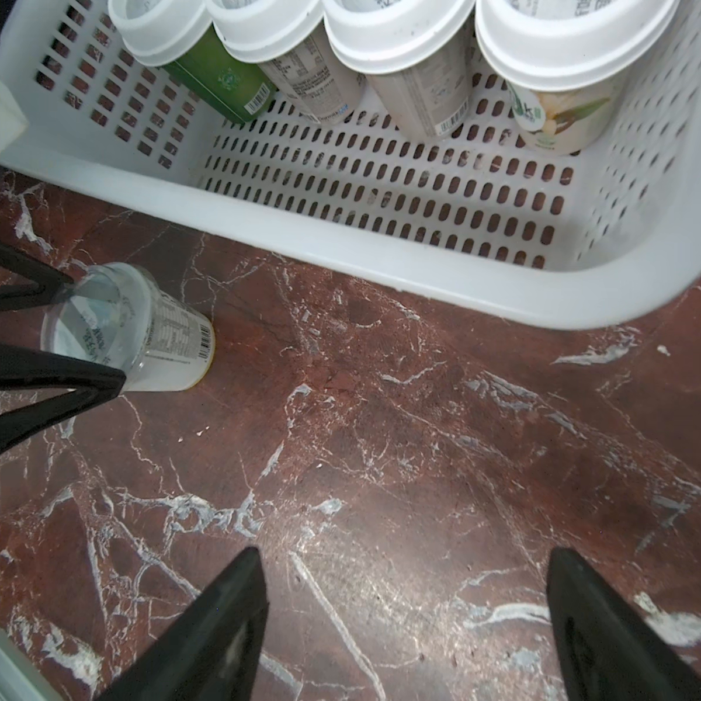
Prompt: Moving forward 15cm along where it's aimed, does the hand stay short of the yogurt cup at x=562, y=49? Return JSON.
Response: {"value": false}

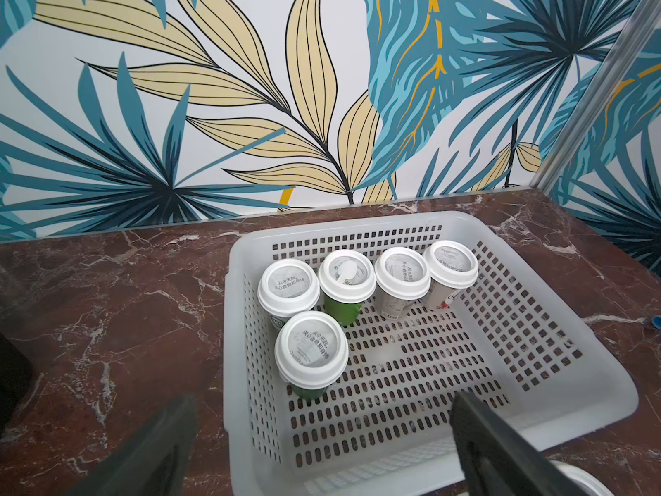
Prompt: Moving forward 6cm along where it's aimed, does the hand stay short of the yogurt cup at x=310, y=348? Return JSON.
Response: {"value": true}

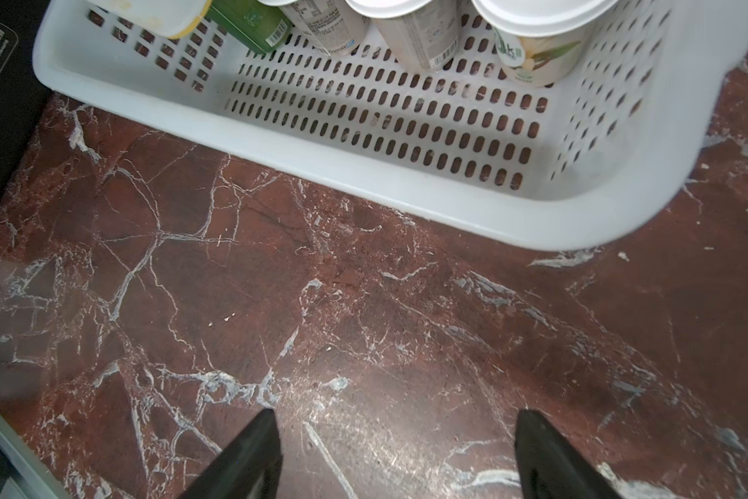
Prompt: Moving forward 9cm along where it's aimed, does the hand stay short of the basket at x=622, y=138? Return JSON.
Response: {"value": false}

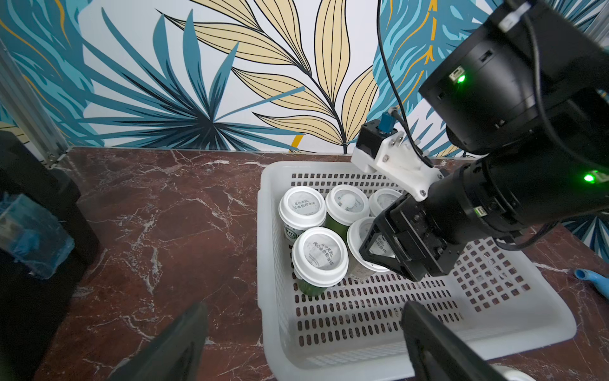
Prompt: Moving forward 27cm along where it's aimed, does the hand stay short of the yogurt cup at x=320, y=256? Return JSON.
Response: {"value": false}

